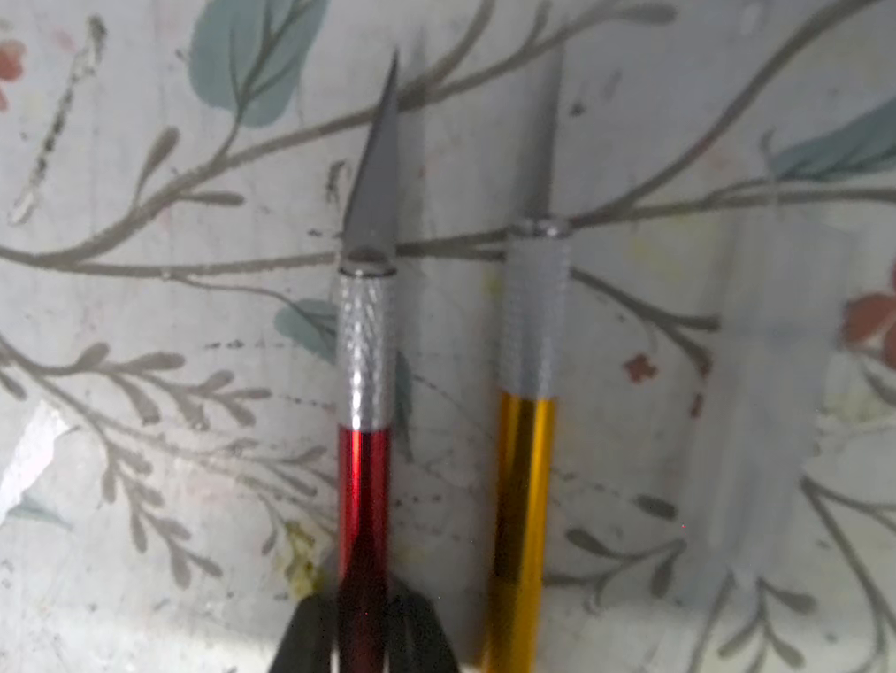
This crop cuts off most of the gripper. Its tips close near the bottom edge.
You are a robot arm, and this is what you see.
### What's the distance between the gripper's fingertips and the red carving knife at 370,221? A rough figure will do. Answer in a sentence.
The red carving knife at 370,221 sits 6 cm from the gripper's fingertips.

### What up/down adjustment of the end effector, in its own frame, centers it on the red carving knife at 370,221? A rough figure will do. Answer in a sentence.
The gripper's vertical error to the red carving knife at 370,221, expressed in its own frame, is 6 cm up.

